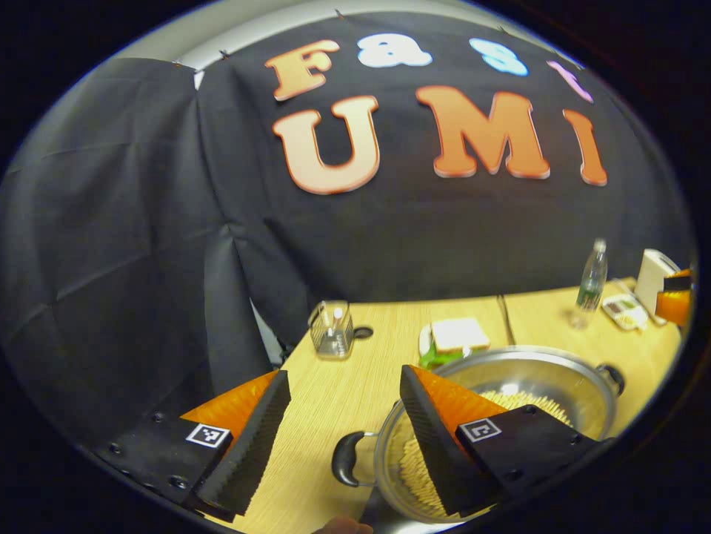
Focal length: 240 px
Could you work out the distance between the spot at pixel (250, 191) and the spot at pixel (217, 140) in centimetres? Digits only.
24.2
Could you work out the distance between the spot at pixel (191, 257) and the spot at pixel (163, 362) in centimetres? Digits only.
33.9
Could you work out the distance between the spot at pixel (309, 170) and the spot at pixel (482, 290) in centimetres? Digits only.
62.8
